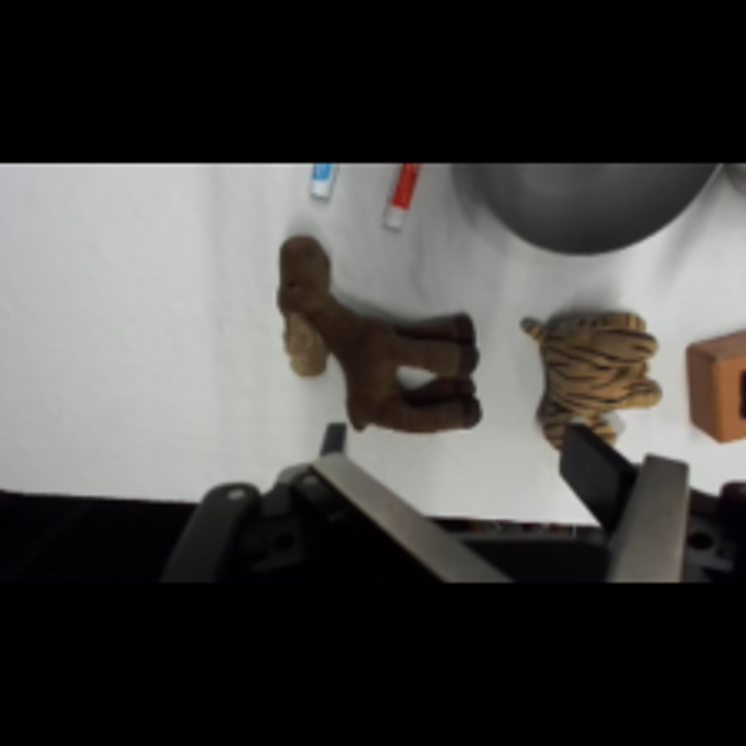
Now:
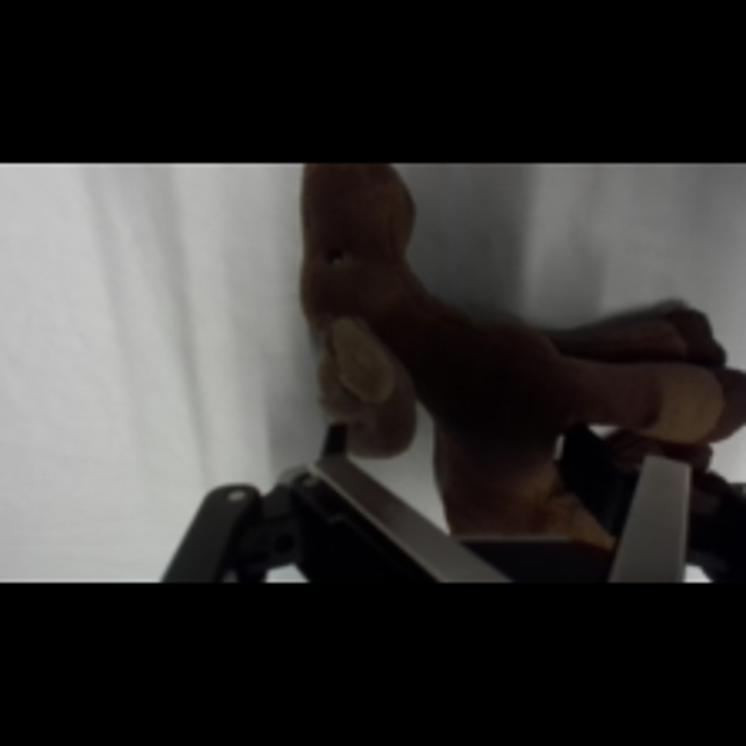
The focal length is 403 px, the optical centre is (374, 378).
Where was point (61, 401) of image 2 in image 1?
[153, 339]
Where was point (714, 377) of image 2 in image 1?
[459, 349]
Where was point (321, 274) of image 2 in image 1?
[286, 291]
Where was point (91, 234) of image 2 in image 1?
[179, 257]
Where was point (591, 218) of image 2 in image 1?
[420, 268]
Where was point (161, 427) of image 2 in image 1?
[205, 357]
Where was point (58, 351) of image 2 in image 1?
[155, 313]
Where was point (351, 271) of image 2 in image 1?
[298, 291]
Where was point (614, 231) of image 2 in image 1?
[432, 275]
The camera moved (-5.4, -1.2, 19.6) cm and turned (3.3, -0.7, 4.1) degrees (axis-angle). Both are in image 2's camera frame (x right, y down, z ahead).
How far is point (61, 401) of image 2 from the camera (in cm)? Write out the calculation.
Match in image 1: (153, 339)
Lens distortion: small
With the camera's turn undone = (153, 339) rotated by (-3.3, 0.7, -4.1) degrees = (159, 378)
Disparity in x = 159 - 61 = 98 px
Pixels from centre = 159 - 374 = -215 px
Depth = (focal length · move right - pixels from centre · move ahead) / disparity = (403 · (-5.4) - (-215) · 19.6) / 98 = (-2176.2 - (-4214)) / 98 = 2037.8 / 98 = 20.8 cm
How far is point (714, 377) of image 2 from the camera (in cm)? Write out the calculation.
Match in image 1: (459, 349)
Lens distortion: small
With the camera's turn undone = (459, 349) rotated by (-3.3, 0.7, -4.1) degrees = (462, 366)
Disparity in x = 462 - 714 = -252 px
Pixels from centre = 462 - 374 = 88 px
Depth = (focal length · move right - pixels from centre · move ahead) / disparity = (403 · (-5.4) - 88 · 19.6) / (-252) = (-2176.2 - 1724.8) / (-252) = -3901 / (-252) = 15.5 cm
